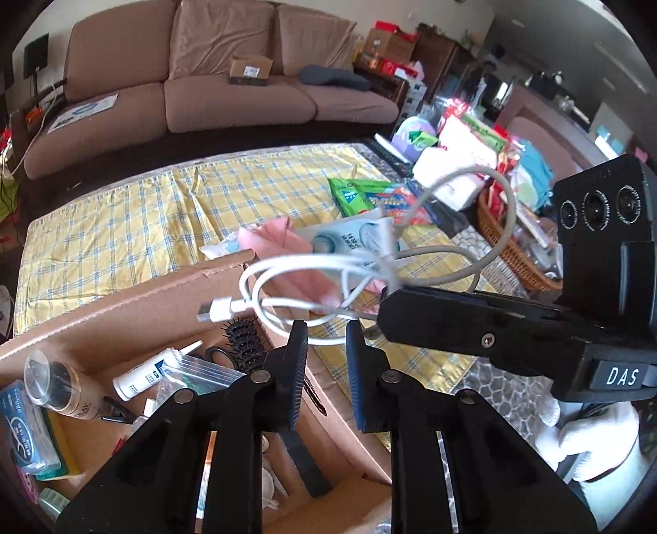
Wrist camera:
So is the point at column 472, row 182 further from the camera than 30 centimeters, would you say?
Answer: Yes.
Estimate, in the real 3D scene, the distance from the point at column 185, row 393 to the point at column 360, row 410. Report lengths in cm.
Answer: 5.7
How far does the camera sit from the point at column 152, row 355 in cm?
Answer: 20.0
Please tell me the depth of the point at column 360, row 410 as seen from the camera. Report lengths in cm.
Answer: 6.7
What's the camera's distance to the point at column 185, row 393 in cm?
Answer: 6.6
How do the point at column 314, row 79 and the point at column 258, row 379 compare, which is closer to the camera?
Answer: point at column 258, row 379
